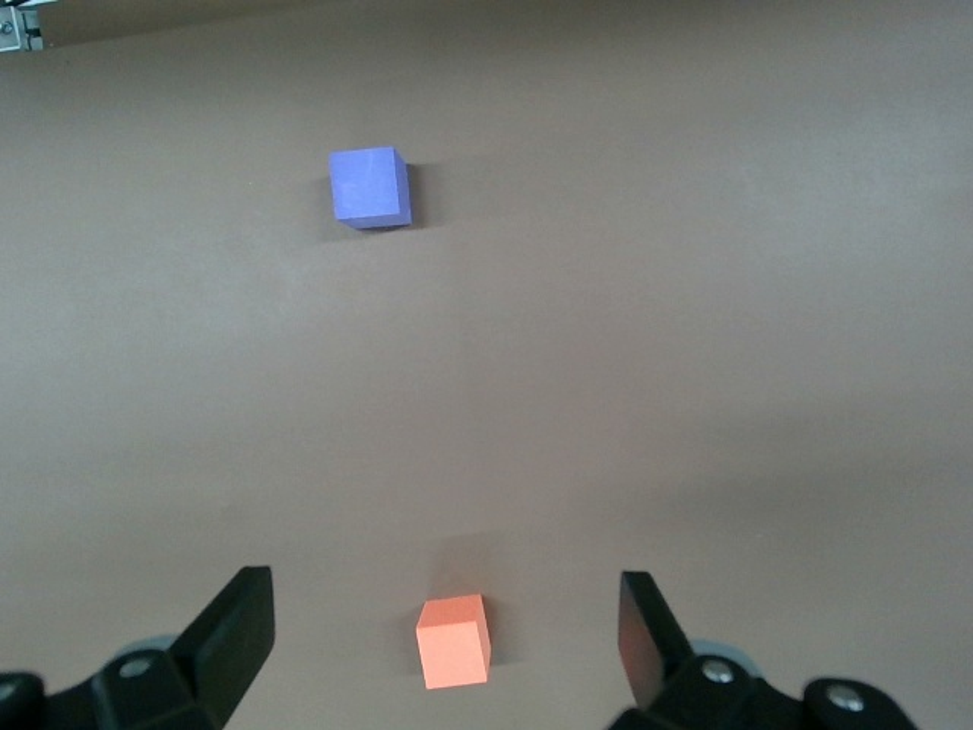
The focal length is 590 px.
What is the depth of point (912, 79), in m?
0.55
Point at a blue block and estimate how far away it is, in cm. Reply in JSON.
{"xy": [370, 178], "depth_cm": 52.1}
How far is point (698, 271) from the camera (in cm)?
57.7
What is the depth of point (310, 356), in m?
0.60
